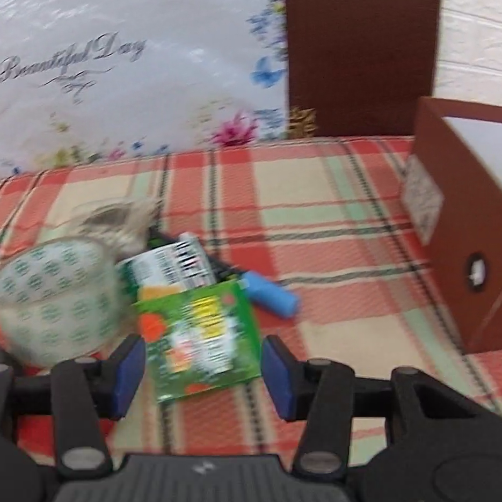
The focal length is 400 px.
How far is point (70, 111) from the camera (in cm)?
41.4
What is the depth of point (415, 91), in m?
0.42
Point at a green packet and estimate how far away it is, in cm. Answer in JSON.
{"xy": [201, 335], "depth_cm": 21.5}
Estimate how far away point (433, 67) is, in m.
0.40
